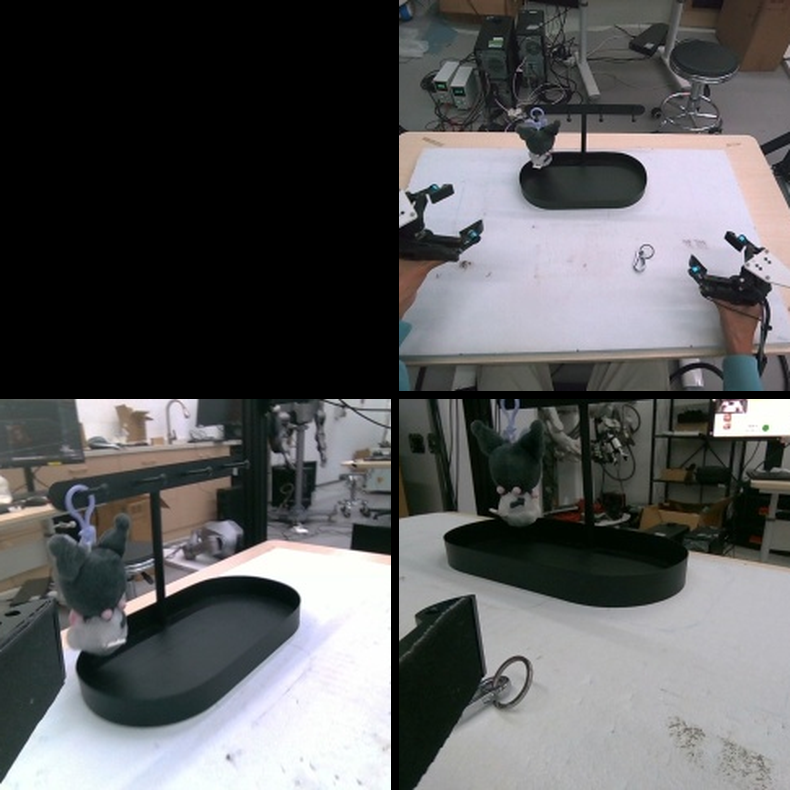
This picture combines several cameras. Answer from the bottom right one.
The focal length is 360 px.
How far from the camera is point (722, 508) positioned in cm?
266.5

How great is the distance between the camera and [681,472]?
2.903 meters

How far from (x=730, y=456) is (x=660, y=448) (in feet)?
2.170

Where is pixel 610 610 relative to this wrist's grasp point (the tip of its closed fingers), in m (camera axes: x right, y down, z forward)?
(-0.001, 0.007, 0.194)

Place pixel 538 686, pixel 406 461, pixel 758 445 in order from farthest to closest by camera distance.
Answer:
pixel 758 445
pixel 406 461
pixel 538 686

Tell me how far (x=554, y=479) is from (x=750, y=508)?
5.420 feet

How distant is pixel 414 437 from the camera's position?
213.8 centimetres

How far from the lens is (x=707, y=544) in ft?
5.632

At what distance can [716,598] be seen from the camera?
0.326 meters

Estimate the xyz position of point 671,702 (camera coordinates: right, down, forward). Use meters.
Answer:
(0.043, 0.060, 0.196)

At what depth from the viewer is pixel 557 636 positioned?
0.869ft

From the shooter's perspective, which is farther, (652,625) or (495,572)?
(495,572)

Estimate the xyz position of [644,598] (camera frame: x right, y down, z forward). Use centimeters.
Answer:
(4.4, 0.4, 30.9)

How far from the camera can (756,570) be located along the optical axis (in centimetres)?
39.3

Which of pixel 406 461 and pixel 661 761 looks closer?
pixel 661 761

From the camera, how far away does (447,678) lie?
7.5 cm

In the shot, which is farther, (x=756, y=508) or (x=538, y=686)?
(x=756, y=508)

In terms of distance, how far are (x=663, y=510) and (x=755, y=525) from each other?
70.8 cm

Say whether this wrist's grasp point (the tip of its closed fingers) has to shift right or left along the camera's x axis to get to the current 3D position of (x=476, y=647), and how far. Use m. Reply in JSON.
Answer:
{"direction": "left", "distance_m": 0.043}

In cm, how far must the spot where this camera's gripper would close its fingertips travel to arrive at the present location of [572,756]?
9.0

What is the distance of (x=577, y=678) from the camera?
218 millimetres

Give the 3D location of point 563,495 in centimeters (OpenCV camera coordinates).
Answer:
(-28.7, -90.7, 327.7)

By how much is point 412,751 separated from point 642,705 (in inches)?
5.83

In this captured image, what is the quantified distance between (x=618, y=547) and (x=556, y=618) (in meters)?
0.187

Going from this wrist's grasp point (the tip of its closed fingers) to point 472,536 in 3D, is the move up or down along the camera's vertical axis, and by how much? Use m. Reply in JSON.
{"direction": "up", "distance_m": 0.084}

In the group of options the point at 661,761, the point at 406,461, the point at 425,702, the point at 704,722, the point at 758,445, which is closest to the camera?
the point at 425,702

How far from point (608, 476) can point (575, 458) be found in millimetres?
629
